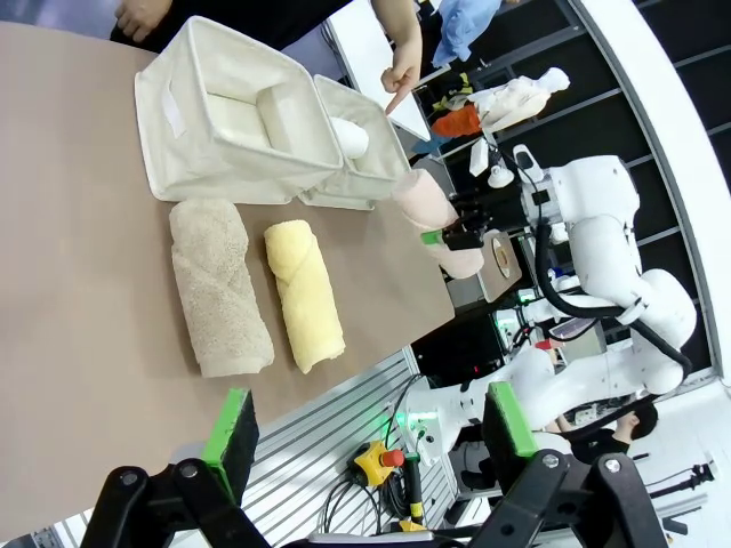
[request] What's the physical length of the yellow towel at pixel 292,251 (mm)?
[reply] about 202 millimetres
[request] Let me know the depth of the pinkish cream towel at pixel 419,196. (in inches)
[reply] about 24.3 inches
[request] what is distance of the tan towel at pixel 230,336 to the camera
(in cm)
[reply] about 42.2 centimetres
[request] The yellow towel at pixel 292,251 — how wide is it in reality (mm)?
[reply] about 74 millimetres
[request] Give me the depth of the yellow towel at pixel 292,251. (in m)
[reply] about 0.585 metres
